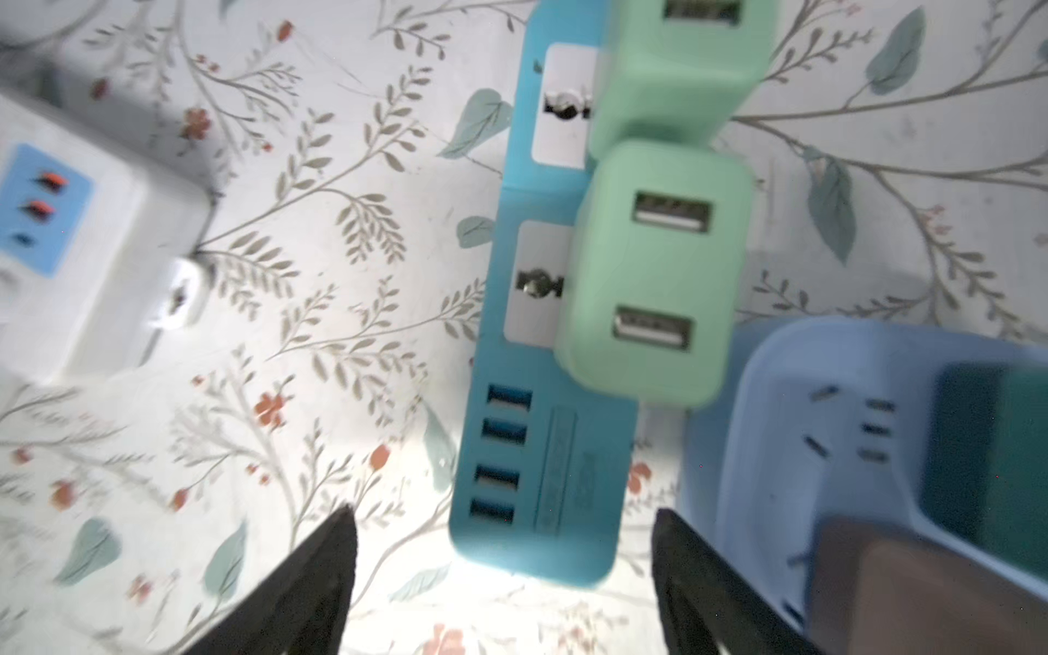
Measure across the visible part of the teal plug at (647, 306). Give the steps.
True size ≈ 3.9 cm
Edge pixels: (632, 397), (675, 145)
Size in the image = √((675 - 632)² + (397 - 145)²) = 256 px
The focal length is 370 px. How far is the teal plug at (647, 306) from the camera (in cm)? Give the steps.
Depth = focal length × true size / size in the image = 370 × 3.9 / 256 = 5.6 cm
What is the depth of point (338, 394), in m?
0.143
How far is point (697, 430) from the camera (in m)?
0.121
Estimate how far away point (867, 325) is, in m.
0.098
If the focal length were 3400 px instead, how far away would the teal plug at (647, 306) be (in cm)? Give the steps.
Depth = focal length × true size / size in the image = 3400 × 3.9 / 256 = 51.8 cm
